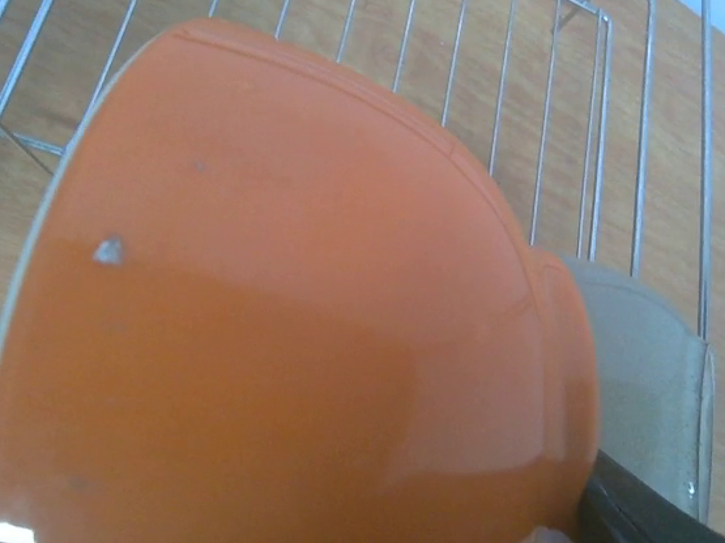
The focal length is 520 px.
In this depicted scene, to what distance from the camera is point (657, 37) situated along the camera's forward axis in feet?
1.220

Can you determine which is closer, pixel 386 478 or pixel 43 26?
pixel 386 478

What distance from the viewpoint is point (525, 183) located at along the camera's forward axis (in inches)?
11.90

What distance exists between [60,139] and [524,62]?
0.263 meters

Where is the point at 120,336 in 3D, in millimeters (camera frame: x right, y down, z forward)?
(-28, 7, 59)

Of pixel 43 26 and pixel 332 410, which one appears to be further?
pixel 43 26

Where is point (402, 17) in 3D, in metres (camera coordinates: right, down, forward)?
(0.023, -0.145, 0.288)

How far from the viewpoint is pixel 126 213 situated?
6.2 cm

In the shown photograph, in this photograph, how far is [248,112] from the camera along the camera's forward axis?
0.073 m

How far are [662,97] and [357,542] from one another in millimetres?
401

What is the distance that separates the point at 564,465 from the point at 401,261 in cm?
3.8

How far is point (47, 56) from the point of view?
0.703 ft

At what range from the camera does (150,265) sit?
0.061 meters

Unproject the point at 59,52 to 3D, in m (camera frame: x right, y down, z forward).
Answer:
(-0.132, -0.095, 0.216)

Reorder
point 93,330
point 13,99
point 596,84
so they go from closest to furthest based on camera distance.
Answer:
point 93,330
point 13,99
point 596,84

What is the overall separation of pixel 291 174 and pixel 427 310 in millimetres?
26

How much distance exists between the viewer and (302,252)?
0.218 feet

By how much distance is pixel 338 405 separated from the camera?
63 mm

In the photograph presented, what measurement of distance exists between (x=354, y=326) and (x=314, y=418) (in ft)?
0.040

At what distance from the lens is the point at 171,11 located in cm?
23.8

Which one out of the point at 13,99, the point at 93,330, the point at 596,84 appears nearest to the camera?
the point at 93,330

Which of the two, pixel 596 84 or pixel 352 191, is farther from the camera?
pixel 596 84
